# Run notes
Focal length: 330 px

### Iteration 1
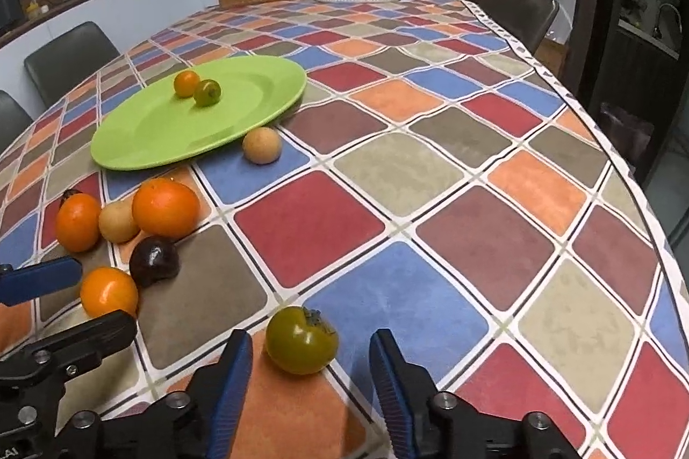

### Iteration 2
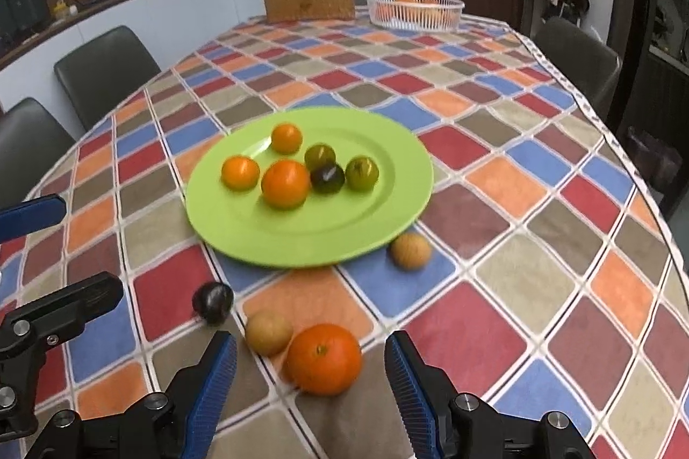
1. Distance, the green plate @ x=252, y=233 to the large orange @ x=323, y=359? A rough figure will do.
5 inches.
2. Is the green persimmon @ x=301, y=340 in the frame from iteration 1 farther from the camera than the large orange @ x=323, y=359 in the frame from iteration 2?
No.
